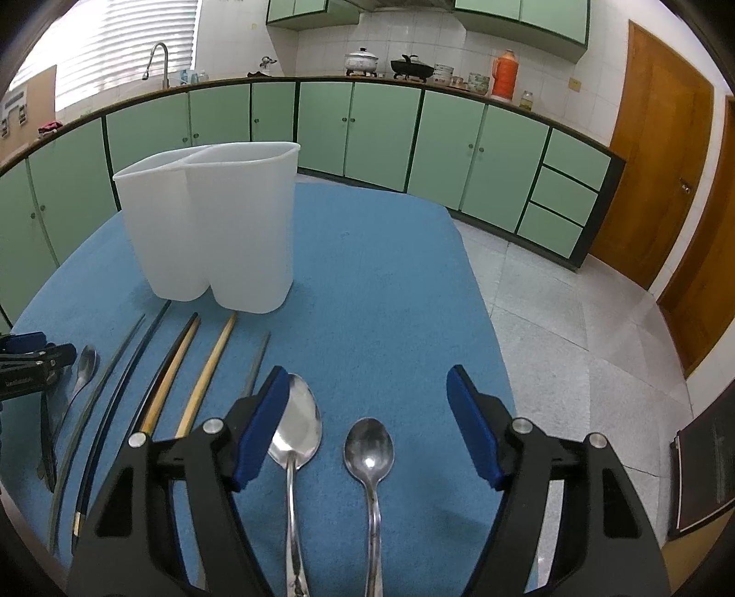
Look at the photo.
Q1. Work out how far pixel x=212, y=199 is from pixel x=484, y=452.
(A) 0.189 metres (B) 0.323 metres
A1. A

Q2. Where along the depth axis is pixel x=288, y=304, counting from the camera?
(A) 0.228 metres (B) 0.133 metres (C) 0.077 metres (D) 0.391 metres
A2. A

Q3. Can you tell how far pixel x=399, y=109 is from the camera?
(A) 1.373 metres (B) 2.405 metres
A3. A

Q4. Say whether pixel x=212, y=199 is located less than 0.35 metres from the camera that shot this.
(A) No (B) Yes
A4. B

